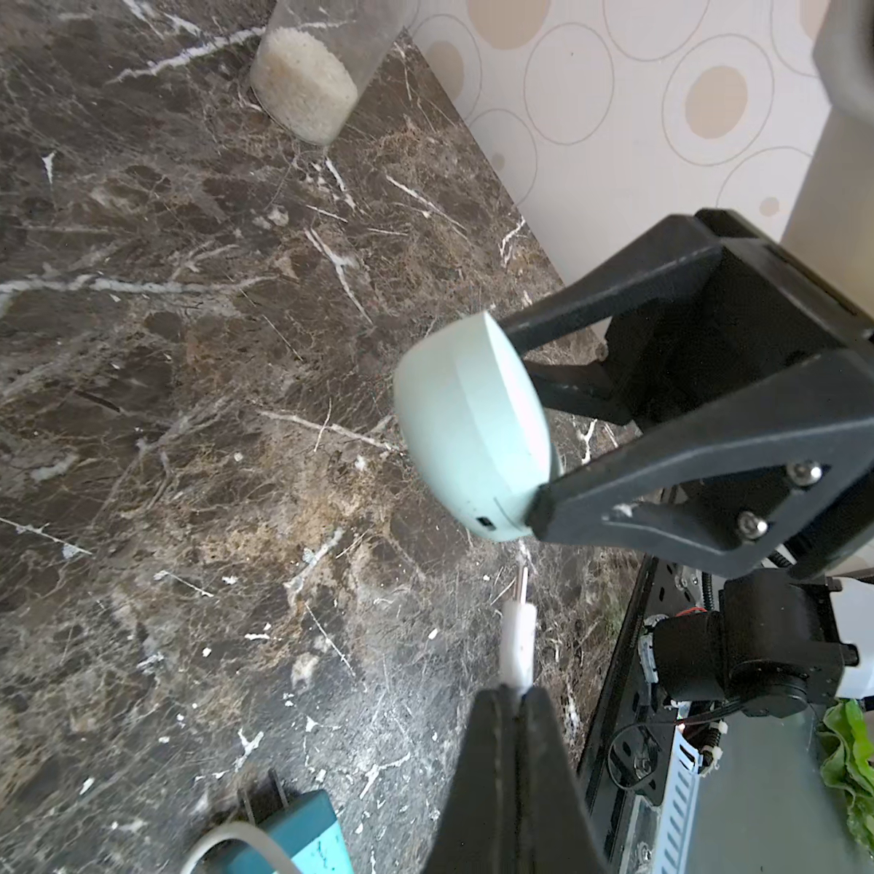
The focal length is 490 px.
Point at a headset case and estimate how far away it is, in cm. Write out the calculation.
Location: (467, 431)
Edge pixels: (429, 335), (528, 534)
Span in pixels = sqrt((528 - 429)^2 + (534 - 335)^2) = 222 px
True span: about 4.8 cm
Distance from the camera = focal length * true span / span in pixels = 490 * 4.8 / 222 = 10.6 cm
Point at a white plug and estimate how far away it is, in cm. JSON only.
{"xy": [516, 639], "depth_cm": 9.8}
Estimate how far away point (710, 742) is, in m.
0.442
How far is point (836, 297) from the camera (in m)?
0.135
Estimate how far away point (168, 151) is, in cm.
27.8
